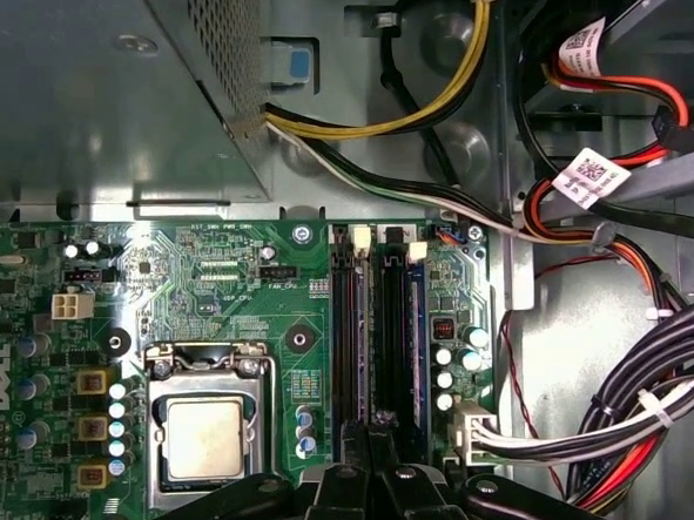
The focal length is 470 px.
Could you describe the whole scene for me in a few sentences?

A computer case lies open, with a green motherboard on the lower left and a grey metal box above it. Black, yellow, white, red and orange cables run across the top and down the right side, some with white labels attached. A black gripper reaches in from the bottom, near the memory slots.

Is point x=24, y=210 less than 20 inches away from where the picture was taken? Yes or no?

yes

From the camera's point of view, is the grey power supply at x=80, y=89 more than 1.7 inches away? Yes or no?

yes

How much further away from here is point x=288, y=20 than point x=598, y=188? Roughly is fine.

3 inches

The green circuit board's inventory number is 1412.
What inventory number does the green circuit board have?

It's number 1412.

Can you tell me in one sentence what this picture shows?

It shows the inside of an open desktop computer, with a green circuit board, a metal case and bundles of cables, and a dark gripper at the bottom edge.

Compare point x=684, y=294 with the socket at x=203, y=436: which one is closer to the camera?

point x=684, y=294

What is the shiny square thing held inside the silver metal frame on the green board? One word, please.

Processor

